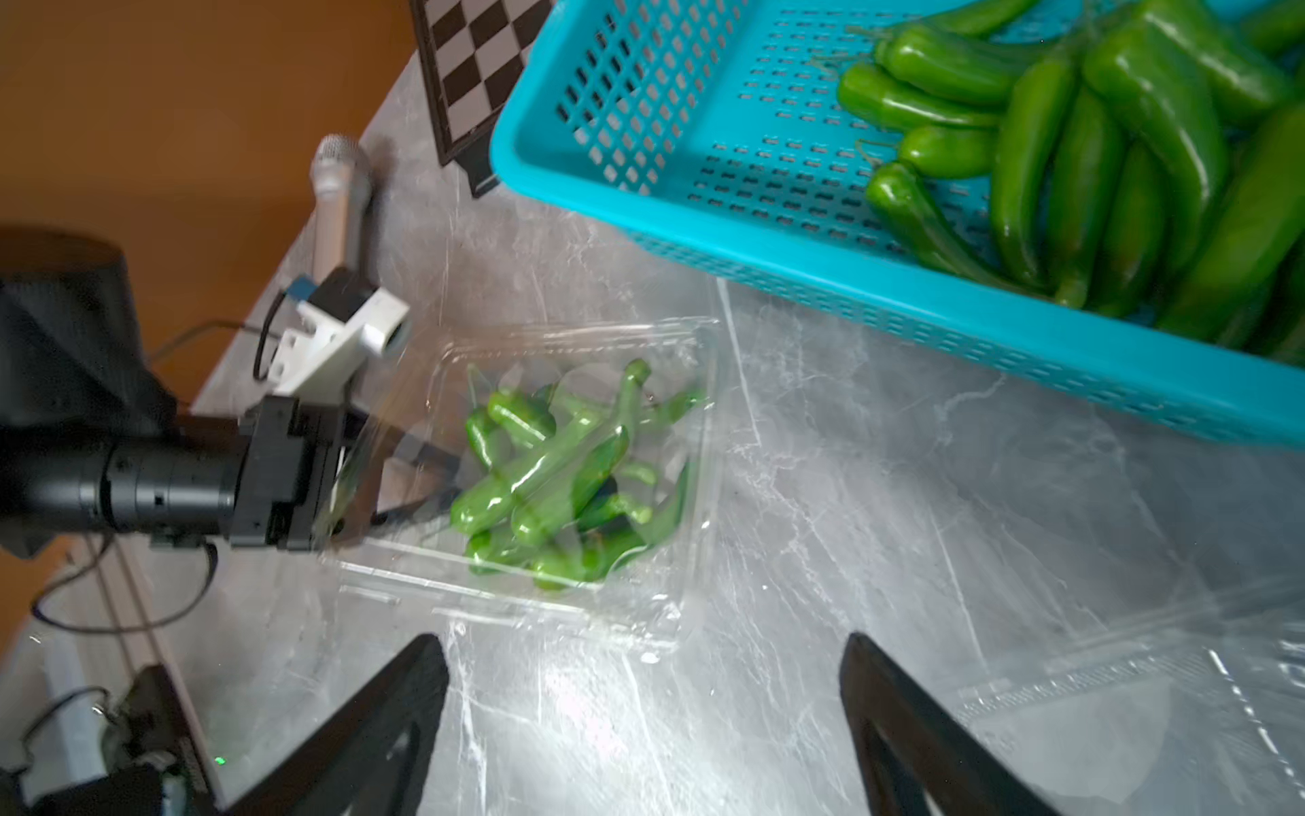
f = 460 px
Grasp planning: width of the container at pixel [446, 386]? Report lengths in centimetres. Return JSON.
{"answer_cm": 18.8}
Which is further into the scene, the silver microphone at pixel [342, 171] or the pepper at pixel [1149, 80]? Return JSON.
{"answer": "silver microphone"}
